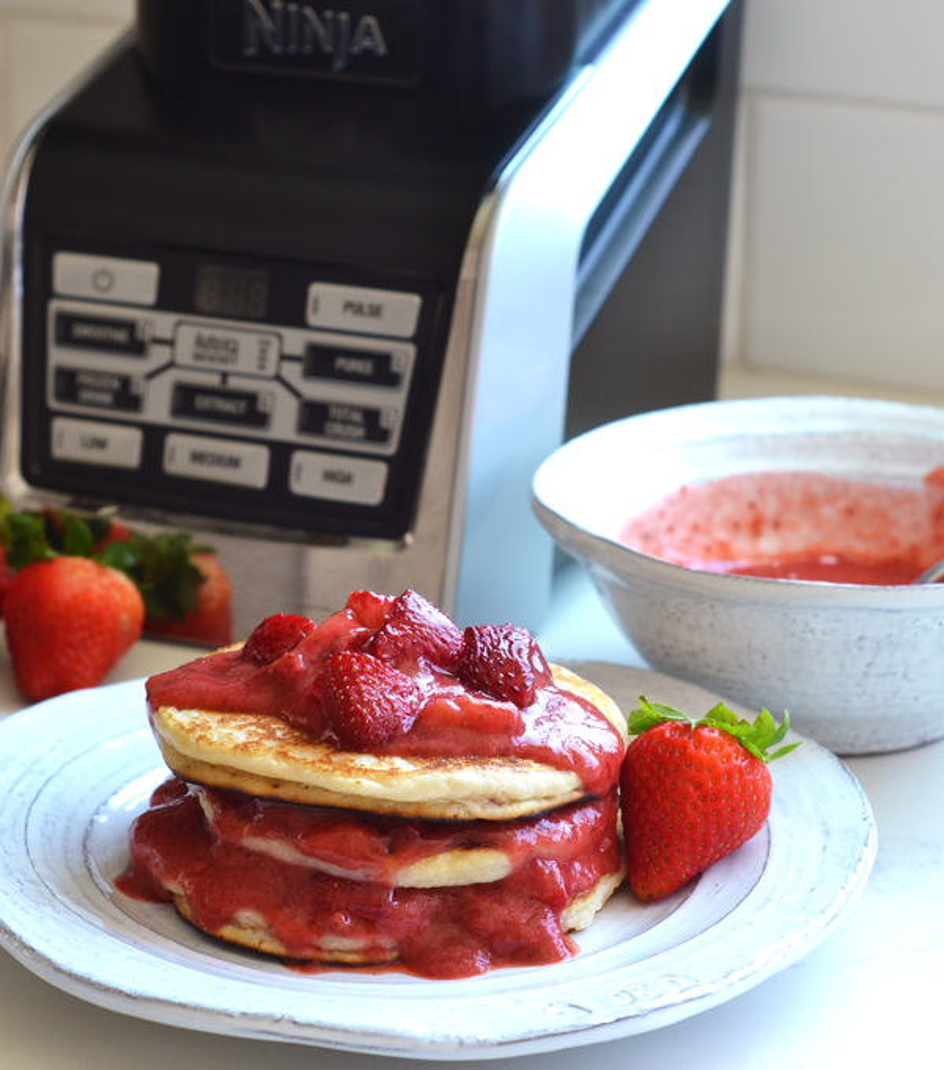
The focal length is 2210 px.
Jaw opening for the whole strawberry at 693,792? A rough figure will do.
35 mm
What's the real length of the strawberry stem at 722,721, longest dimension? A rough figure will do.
39 mm
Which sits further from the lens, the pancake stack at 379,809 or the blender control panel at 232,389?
the blender control panel
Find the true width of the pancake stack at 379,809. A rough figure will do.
100 mm
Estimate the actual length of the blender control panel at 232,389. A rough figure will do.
111 mm
